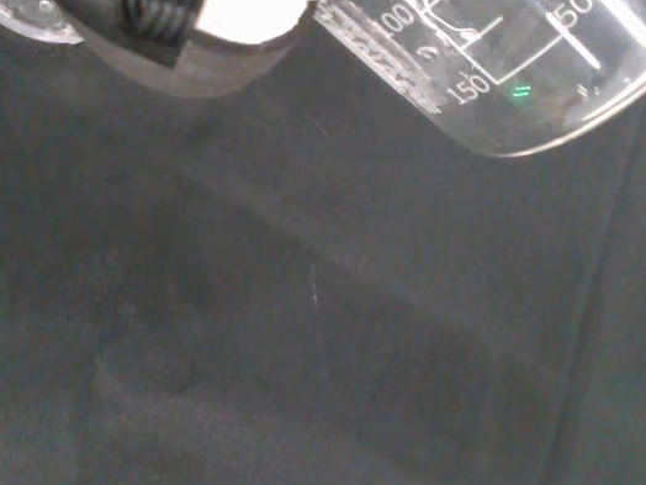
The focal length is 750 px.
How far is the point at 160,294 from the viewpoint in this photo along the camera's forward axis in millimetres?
262

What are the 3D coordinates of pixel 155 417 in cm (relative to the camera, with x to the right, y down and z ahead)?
(-5.8, 6.1, 26.0)

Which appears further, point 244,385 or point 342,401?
point 342,401

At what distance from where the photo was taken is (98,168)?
25.2 centimetres

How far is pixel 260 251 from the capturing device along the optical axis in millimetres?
285

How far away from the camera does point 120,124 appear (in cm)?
25.6

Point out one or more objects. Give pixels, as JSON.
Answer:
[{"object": "held beaker", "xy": [518, 49]}]

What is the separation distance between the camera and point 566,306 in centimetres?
38.0

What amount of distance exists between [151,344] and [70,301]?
32 mm

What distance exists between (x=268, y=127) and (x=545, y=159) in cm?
15.7

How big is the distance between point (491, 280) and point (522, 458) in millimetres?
85

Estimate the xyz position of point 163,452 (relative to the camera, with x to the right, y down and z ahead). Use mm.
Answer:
(-55, 73, 261)

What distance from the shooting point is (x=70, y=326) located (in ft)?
0.804

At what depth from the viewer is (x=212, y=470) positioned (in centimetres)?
27.1

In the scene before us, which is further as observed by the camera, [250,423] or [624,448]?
[624,448]

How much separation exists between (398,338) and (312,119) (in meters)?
0.100

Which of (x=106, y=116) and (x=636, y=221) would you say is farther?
(x=636, y=221)

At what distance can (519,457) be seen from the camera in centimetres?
35.9
